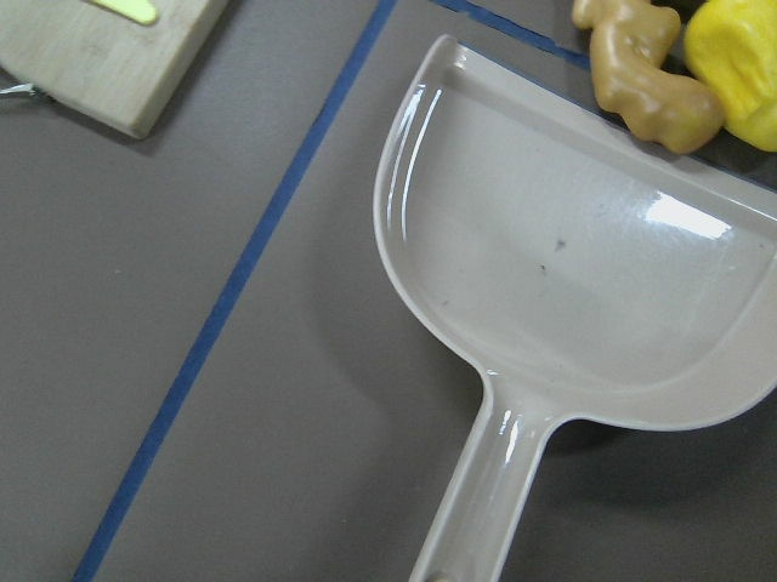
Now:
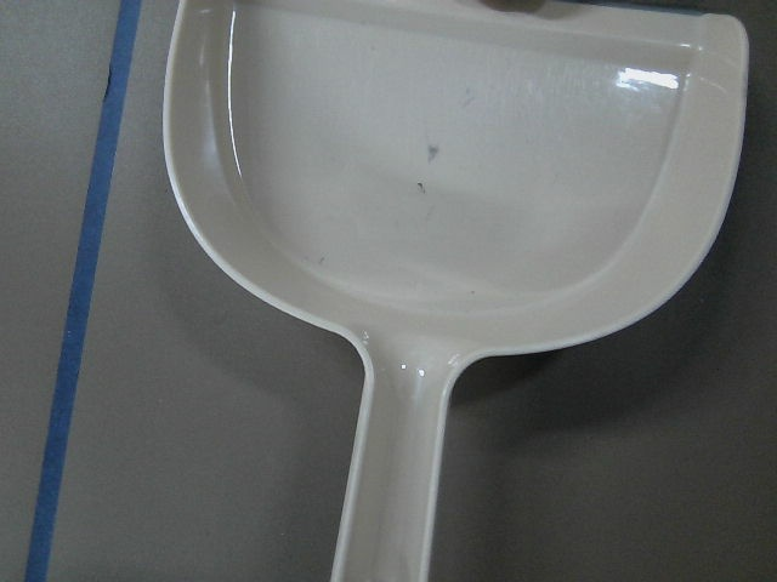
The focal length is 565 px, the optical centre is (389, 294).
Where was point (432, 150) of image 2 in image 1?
[560, 244]
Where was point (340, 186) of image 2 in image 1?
[479, 249]
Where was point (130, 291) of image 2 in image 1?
[285, 279]
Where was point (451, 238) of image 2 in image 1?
[555, 318]
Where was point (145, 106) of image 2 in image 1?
[342, 139]
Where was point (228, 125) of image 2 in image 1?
[404, 174]
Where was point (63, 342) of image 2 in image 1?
[218, 303]
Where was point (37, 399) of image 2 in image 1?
[181, 341]
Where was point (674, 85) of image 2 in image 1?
[767, 252]
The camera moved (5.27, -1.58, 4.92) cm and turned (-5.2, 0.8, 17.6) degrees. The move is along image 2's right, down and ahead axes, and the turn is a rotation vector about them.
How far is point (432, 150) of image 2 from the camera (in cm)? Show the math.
In image 1: (560, 244)
Lens distortion: small
With the camera's turn undone = (560, 244) rotated by (5.2, -0.8, -17.6) degrees = (523, 144)
Shift in x = 523 - 432 = 91 px
Pixels from centre = 523 - 389 = 134 px
Depth = (focal length · move right - pixels from centre · move ahead) / shift = (565 · 5.27 - 134 · 4.92) / 91 = (2977.55 - 659.28) / 91 = 2318.27 / 91 = 25.5 cm
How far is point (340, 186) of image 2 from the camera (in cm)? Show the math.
In image 1: (479, 249)
Lens distortion: small
With the camera's turn undone = (479, 249) rotated by (5.2, -0.8, -17.6) degrees = (446, 173)
Shift in x = 446 - 340 = 106 px
Pixels from centre = 446 - 389 = 57 px
Depth = (focal length · move right - pixels from centre · move ahead) / shift = (565 · 5.27 - 57 · 4.92) / 106 = (2977.55 - 280.44) / 106 = 2697.11 / 106 = 25.4 cm
